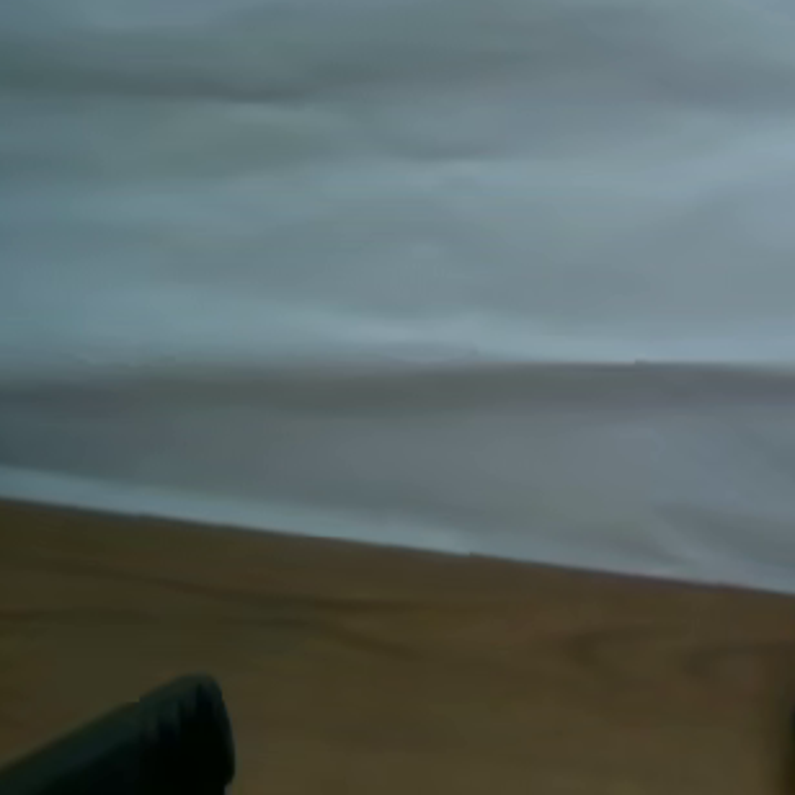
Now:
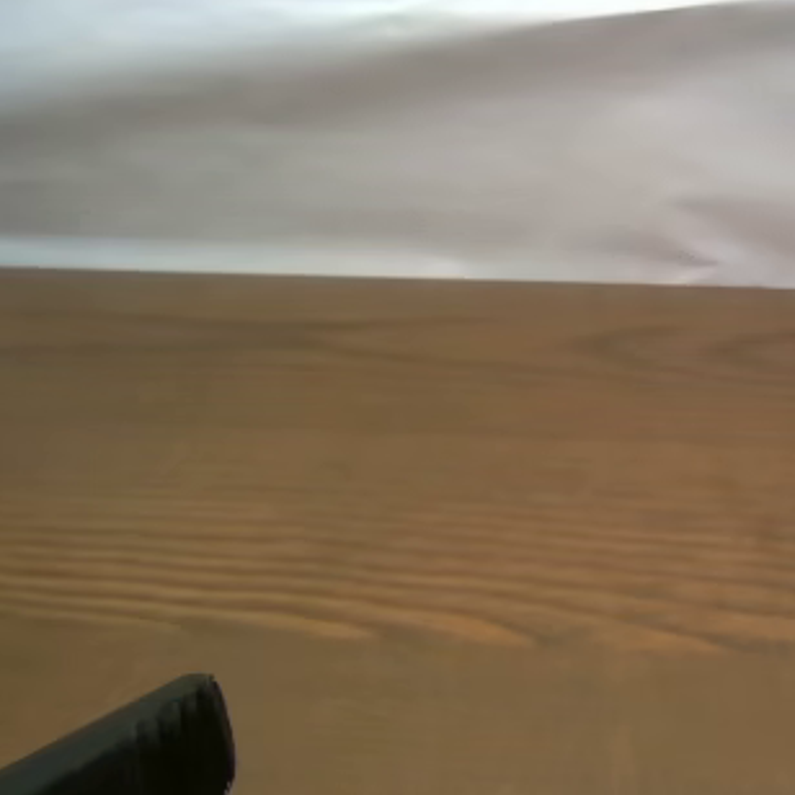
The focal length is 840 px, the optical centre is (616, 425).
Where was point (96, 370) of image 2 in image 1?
[120, 645]
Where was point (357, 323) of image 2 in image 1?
[359, 604]
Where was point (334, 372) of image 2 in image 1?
[335, 666]
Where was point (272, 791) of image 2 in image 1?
out of view
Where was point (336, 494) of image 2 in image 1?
out of view
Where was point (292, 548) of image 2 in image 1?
out of view
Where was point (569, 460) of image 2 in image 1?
[538, 793]
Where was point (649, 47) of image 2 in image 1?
[641, 388]
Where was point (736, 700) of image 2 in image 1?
out of view
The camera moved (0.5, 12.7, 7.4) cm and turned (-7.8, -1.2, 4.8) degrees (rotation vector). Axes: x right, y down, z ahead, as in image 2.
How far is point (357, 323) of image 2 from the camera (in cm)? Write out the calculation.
In image 1: (359, 604)
Lens distortion: small
Without the rotation = (359, 604) rotated by (7.8, 1.2, -4.8) degrees = (394, 506)
Parallax in y = 506 - 323 = 183 px
Pixels from centre = 506 - 425 = 81 px
Depth = (focal length * move down - pixels from centre * move ahead) / parallax = (840 * 12.7 - 81 * 7.4) / 183 = (10668 - 599.4) / 183 = 10068.6 / 183 = 55.0 cm
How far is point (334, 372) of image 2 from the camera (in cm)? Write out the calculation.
In image 1: (335, 666)
Lens distortion: small
Without the rotation = (335, 666) rotated by (7.8, 1.2, -4.8) degrees = (378, 566)
Parallax in y = 566 - 372 = 194 px
Pixels from centre = 566 - 425 = 141 px
Depth = (focal length * move down - pixels from centre * move ahead) / parallax = (840 * 12.7 - 141 * 7.4) / 194 = (10668 - 1043.4) / 194 = 9624.6 / 194 = 49.6 cm
